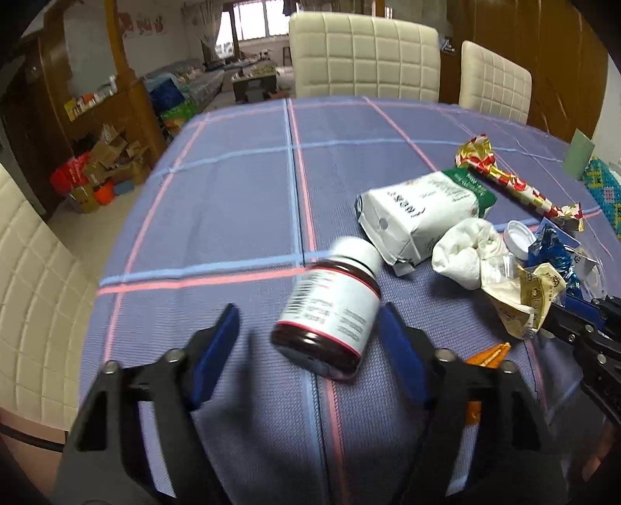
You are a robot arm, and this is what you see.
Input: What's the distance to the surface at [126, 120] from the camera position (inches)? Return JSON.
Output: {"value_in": 53.6}
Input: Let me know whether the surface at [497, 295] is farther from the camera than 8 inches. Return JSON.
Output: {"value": false}
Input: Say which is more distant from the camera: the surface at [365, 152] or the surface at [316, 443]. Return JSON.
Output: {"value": "surface at [365, 152]"}
